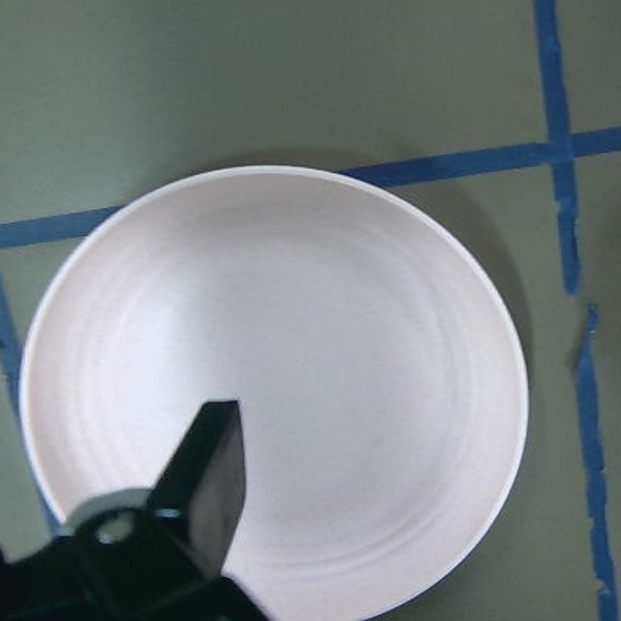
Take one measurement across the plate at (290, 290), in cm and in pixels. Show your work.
Actual size ≈ 19.7 cm
Edges: (56, 277), (509, 487)
Apparent size = √((509 - 56)² + (487 - 277)²) = 499 px
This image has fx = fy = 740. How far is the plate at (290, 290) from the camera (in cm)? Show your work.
Depth = focal length × actual size / apparent size = 740 × 19.7 / 499 = 29.2 cm
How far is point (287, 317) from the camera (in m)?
0.309
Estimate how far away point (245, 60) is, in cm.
29.1
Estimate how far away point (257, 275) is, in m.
0.304
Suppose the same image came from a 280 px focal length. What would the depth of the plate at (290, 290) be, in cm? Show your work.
Depth = focal length × actual size / apparent size = 280 × 19.7 / 499 = 11.1 cm
